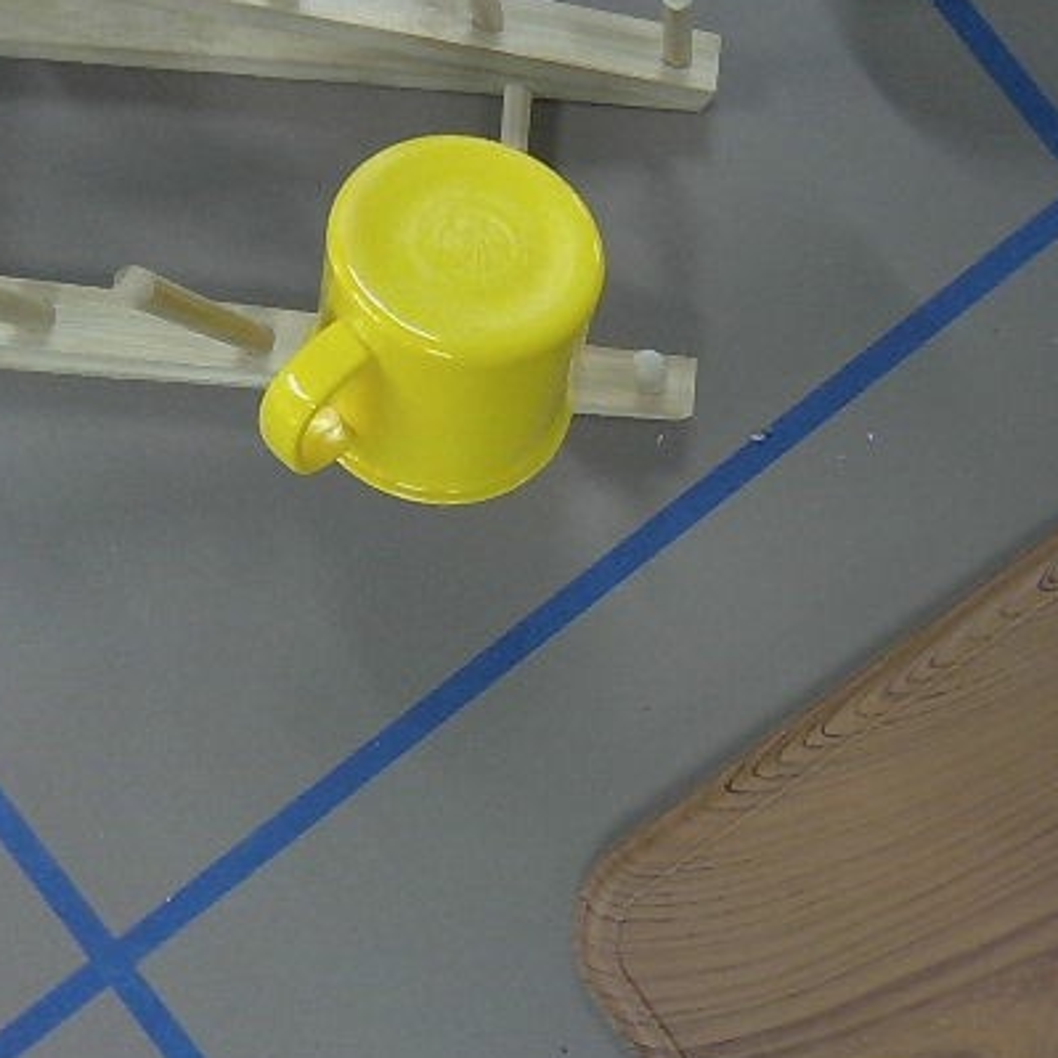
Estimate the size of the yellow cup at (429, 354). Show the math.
True size ≈ 9.5 cm
Opposite edges: (395, 495), (482, 139)
Size in the image = √((482 - 395)² + (495 - 139)²) = 366 px
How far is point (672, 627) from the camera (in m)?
0.391
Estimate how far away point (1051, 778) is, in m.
0.376
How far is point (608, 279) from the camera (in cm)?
39.4
